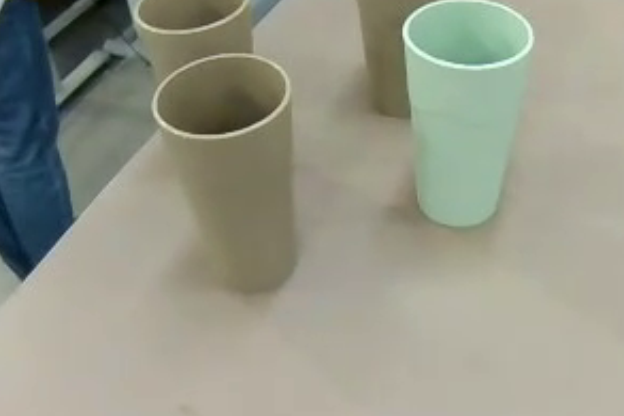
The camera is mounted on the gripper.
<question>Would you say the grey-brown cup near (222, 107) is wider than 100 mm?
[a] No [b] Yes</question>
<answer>[a]</answer>
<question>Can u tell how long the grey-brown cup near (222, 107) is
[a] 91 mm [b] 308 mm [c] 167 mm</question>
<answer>[c]</answer>
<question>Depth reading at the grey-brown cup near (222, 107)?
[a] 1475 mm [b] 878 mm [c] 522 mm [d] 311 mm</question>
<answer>[c]</answer>
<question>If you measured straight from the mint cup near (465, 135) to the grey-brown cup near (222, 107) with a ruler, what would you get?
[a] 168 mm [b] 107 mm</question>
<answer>[a]</answer>
